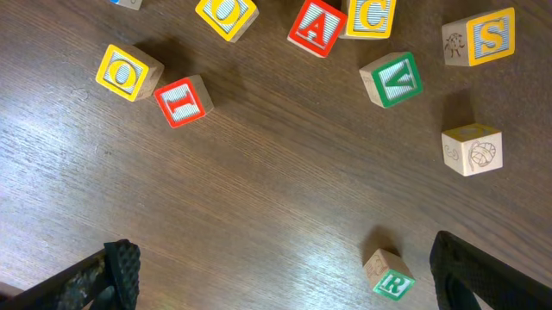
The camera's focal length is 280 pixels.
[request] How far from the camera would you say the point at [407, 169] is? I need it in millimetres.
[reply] approximately 254mm
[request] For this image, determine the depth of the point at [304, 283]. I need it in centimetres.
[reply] approximately 30.0cm
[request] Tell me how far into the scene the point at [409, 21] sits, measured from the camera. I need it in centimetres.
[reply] approximately 21.3cm
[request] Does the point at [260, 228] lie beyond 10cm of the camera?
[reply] yes
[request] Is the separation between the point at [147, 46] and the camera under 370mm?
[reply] yes
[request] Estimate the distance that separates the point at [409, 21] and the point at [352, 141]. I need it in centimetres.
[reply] approximately 10.3cm
